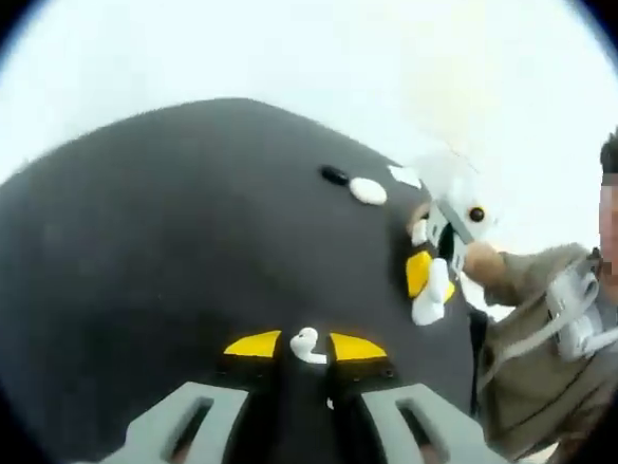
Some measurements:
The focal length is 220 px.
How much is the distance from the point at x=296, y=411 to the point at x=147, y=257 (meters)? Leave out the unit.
0.148

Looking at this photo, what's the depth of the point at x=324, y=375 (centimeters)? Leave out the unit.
12.3

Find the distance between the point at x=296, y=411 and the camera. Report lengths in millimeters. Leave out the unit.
100

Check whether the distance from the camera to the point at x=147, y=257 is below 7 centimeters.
No

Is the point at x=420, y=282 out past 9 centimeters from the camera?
Yes

